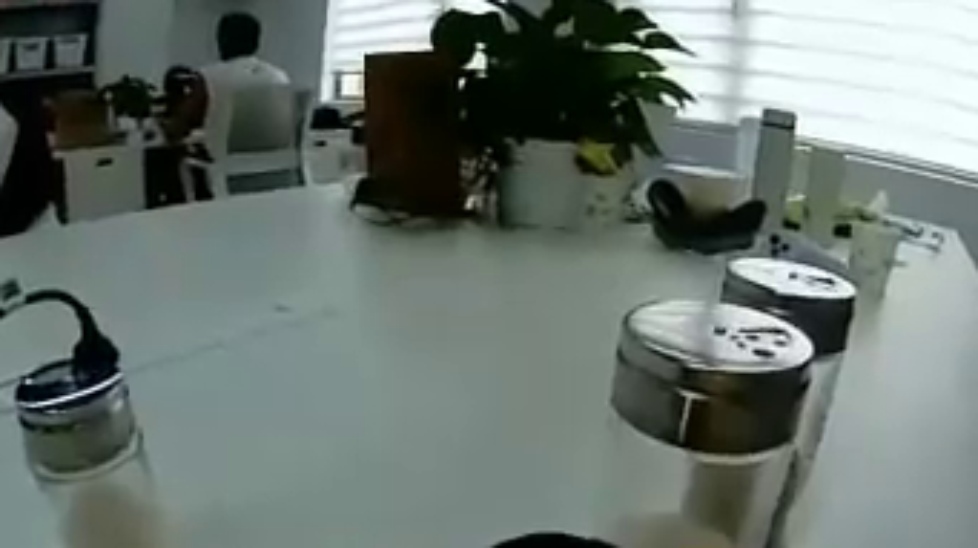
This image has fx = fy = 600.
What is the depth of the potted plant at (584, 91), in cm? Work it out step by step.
Actual size ≈ 29.6 cm
Edges: (463, 131), (662, 66)
Apparent size = √((662 − 463)² + (131 − 66)²) = 209 px
Depth = focal length × actual size ÷ apparent size = 600 × 29.6 ÷ 209 = 85.0 cm
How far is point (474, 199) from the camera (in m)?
0.91
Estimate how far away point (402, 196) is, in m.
0.88
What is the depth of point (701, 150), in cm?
235.7
